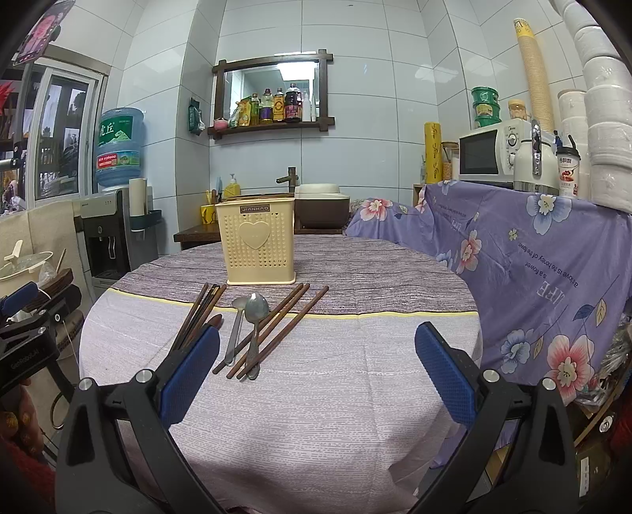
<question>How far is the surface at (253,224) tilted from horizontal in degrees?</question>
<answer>Around 89°</answer>
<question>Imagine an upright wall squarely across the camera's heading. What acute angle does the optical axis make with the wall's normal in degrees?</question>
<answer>Around 17°</answer>
